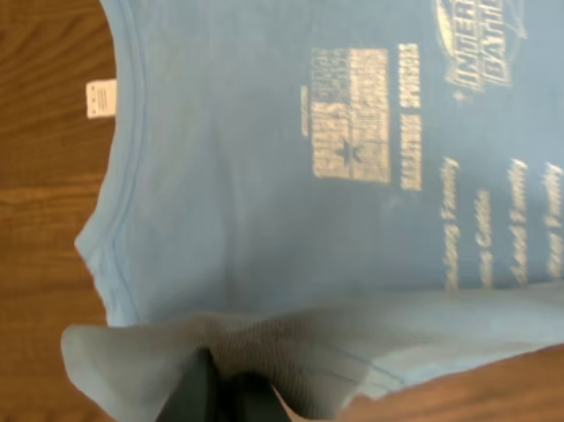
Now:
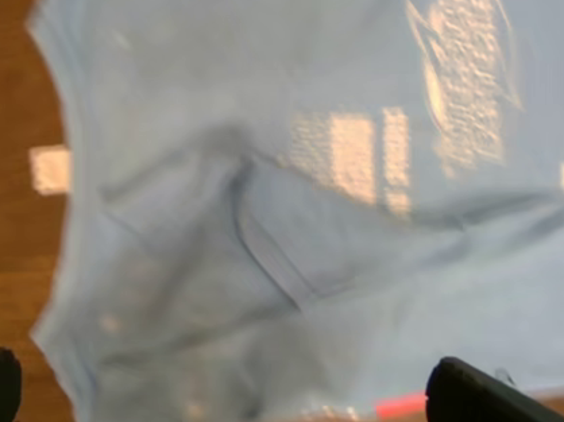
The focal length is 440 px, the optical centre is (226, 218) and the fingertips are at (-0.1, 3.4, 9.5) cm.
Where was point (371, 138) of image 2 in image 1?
[385, 66]
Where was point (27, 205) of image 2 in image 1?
[79, 131]
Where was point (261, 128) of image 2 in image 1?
[287, 62]
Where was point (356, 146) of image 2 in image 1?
[372, 74]
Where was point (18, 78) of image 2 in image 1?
[78, 21]
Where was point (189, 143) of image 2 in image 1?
[223, 73]
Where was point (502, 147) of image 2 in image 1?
[508, 71]
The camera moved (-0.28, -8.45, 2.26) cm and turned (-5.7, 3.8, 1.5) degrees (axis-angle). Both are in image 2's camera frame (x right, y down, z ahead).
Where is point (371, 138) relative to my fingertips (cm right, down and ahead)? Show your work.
Match in image 1: (385, 66)
Lens distortion: small
With the camera's turn undone = (385, 66) rotated by (5.7, -3.8, -1.5) degrees = (354, 15)
Shift in y = 15 - 138 = -123 px
Pixels from centre = 15 - 218 = -203 px
Depth = (focal length * move down - pixels from centre * move ahead) / shift = (440 * (-8.45) - (-203) * 2.26) / (-123) = (-3718 - (-458.78)) / (-123) = -3259.22 / (-123) = 26.5 cm
Right of the camera = (x - centre x) * depth / focal length = (371 - 226) * 26.5 / 440 = 8.7 cm
Down from the camera = (y - centre y) * depth / focal length = (138 - 218) * 26.5 / 440 = -4.8 cm
From the fingertips = (right, down, depth) - fingertips = (8.7, -4.8, 26.5) - (-0.1, 3.4, 9.5) = (8.8, -8.2, 17.0) cm
Between the fingers? no
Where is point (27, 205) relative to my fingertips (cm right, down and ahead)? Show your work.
Match in image 1: (79, 131)
Lens distortion: small
With the camera's turn undone = (79, 131) rotated by (5.7, -3.8, -1.5) degrees = (39, 86)
Shift in y = 86 - 205 = -119 px
Pixels from centre = 86 - 218 = -132 px
Depth = (focal length * move down - pixels from centre * move ahead) / shift = (440 * (-8.45) - (-132) * 2.26) / (-119) = (-3718 - (-298.32)) / (-119) = -3419.68 / (-119) = 28.7 cm
Right of the camera = (x - centre x) * depth / focal length = (27 - 226) * 28.7 / 440 = -13.0 cm
Down from the camera = (y - centre y) * depth / focal length = (205 - 218) * 28.7 / 440 = -0.8 cm
From the fingertips = (right, down, depth) - fingertips = (-13.0, -0.8, 28.7) - (-0.1, 3.4, 9.5) = (-12.9, -4.2, 19.2) cm
Between the fingers? no
